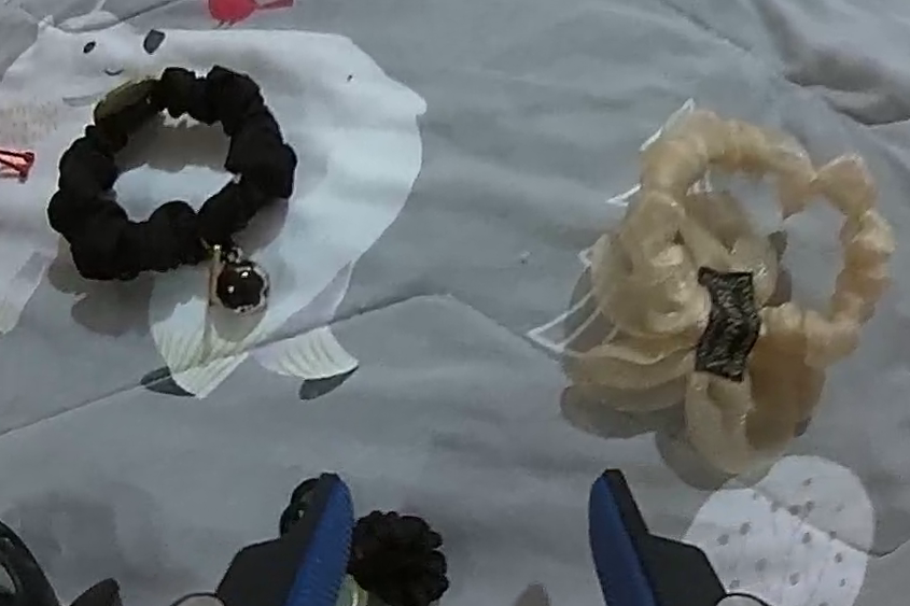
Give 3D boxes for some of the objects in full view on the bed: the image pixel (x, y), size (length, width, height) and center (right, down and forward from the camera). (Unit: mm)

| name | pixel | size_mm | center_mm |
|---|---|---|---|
| beige hair scrunchie | [652, 277] | [77, 65, 33] | [66, -5, 146] |

